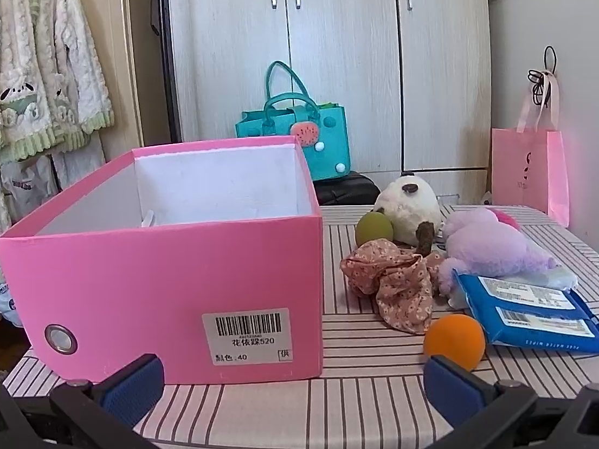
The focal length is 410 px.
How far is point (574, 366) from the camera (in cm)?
22.1
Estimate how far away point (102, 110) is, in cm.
103.4
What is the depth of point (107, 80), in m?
1.111
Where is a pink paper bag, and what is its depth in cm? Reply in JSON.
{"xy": [530, 173], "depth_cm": 90.0}
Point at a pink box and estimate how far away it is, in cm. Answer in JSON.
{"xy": [184, 254], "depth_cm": 19.8}
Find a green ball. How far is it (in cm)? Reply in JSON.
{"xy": [373, 227], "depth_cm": 38.2}
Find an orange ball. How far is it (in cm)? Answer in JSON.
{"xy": [455, 337], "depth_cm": 22.1}
